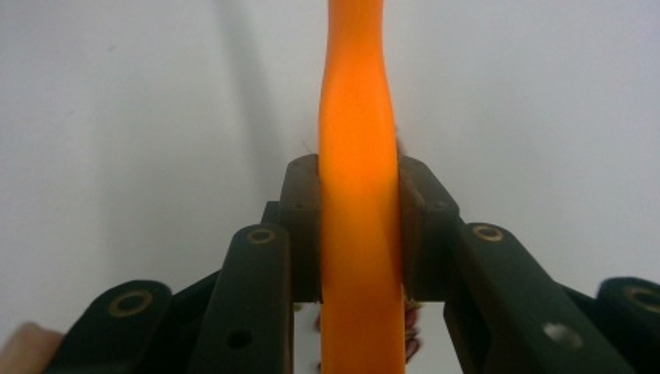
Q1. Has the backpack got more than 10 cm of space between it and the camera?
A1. not found

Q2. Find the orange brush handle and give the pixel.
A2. (x=358, y=203)

